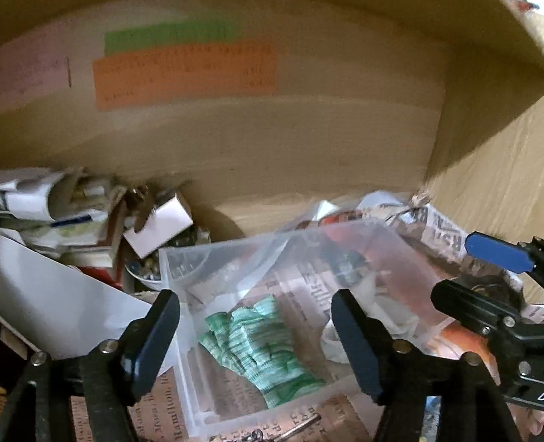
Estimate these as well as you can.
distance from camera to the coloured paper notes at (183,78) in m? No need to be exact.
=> 0.24 m
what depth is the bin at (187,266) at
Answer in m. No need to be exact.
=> 0.24 m
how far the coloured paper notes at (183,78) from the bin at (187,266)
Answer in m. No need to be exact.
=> 0.20 m
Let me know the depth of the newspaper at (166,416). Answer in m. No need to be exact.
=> 0.16 m
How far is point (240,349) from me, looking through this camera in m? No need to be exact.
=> 0.20 m
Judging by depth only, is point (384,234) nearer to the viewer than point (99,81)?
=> no
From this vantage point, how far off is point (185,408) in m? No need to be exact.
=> 0.12 m
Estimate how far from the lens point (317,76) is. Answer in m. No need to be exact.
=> 0.29 m
